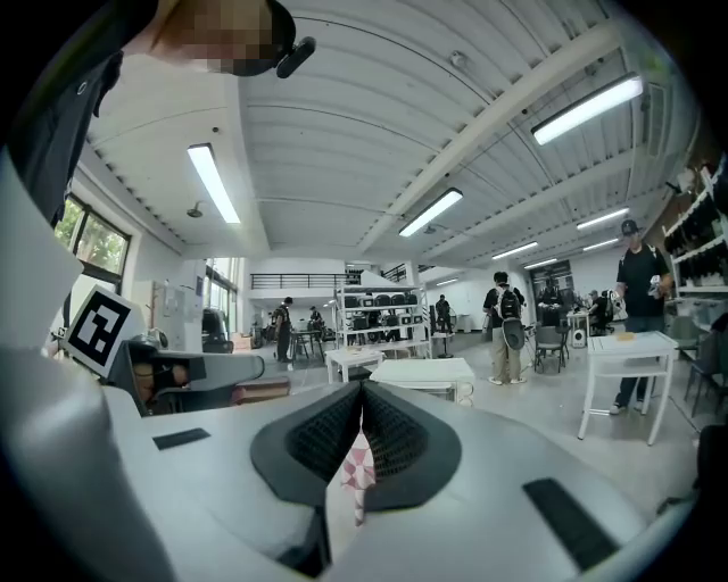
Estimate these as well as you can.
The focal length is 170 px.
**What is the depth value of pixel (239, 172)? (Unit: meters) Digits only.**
1.25

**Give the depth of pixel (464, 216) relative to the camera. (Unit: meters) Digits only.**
2.77

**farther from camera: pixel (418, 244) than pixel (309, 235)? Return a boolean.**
true

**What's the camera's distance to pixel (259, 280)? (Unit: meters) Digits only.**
4.82

